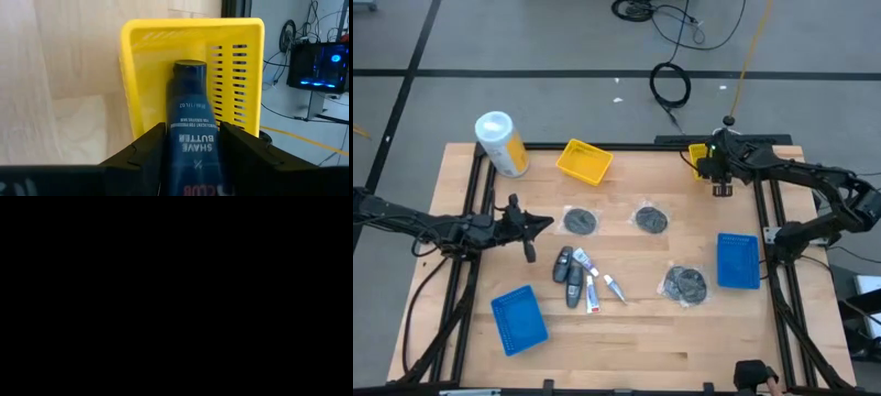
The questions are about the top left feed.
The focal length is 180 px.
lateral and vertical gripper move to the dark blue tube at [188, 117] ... Left: 3 mm and up: 13 mm
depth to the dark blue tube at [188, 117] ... 95 mm
